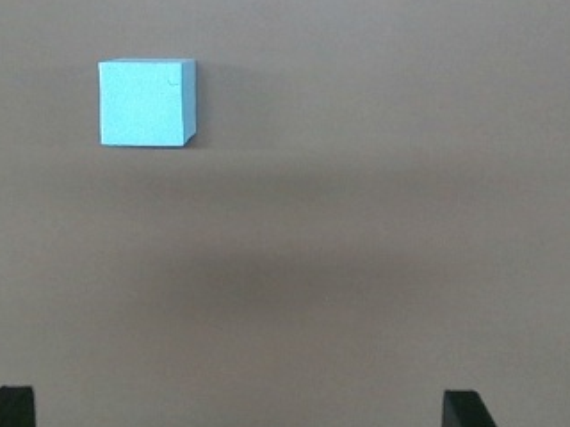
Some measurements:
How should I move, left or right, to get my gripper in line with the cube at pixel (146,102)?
Left
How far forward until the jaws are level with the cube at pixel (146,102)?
Approximately 0.330 m
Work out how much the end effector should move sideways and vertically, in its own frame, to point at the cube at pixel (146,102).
0.088 m to the left; 0.062 m up
